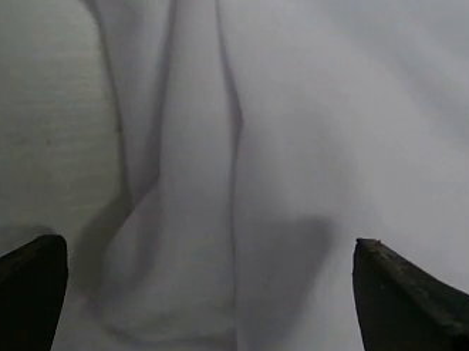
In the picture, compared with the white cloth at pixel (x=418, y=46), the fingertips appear lower.
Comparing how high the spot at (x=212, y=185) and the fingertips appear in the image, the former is higher.
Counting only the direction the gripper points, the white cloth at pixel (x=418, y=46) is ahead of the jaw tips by 6 centimetres.
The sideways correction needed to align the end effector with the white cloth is 7 centimetres right.
